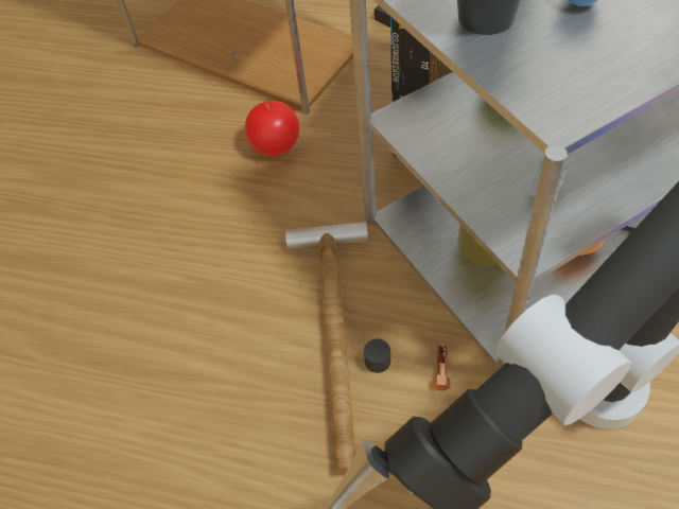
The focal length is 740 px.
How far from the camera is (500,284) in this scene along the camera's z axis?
945 mm

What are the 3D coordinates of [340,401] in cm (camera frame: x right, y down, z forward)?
(0.1, 17.0, 85.3)

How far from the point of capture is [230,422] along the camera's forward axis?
875mm

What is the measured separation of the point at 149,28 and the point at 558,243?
2.866ft

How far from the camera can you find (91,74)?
1253 millimetres

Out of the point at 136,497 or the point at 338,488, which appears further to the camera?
the point at 136,497

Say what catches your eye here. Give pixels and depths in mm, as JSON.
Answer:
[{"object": "cap", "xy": [377, 355], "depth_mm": 880}, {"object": "hammer", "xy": [334, 328], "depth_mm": 909}, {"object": "bolt", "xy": [441, 370], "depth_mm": 877}]

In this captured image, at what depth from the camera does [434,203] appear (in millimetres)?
1028

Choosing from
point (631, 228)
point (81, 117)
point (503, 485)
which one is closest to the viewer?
point (503, 485)

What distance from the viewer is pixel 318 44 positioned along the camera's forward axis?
4.070 ft

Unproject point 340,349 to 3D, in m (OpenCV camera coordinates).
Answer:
(0.001, 0.115, 0.893)

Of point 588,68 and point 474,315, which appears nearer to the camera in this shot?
point 588,68

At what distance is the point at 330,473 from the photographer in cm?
83.2

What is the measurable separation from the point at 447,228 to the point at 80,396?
1.704 feet

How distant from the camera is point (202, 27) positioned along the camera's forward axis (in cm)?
128.9

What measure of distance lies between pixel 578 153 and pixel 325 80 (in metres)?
0.501

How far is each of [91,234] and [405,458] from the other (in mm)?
650

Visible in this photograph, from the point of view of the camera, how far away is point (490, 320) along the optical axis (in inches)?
36.06
